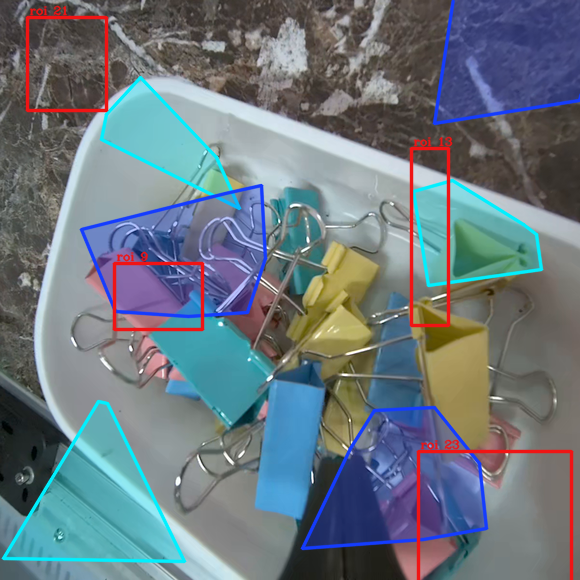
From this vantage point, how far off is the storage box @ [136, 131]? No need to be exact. 15 centimeters
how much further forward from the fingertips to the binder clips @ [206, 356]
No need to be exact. 4 centimeters
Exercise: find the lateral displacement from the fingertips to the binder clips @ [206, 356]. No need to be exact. 5 centimeters to the left
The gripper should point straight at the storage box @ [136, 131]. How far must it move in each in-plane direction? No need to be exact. 10 centimeters to the left and 8 centimeters up
